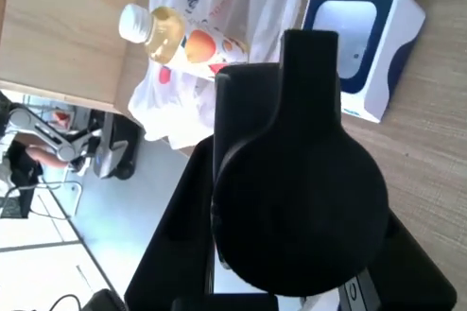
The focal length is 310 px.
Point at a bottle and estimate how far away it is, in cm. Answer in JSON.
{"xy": [186, 44], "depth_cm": 37.7}
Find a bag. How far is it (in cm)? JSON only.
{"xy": [172, 103], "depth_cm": 42.6}
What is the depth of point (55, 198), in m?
3.13
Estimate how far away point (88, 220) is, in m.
2.62
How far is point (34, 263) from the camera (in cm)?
234.6
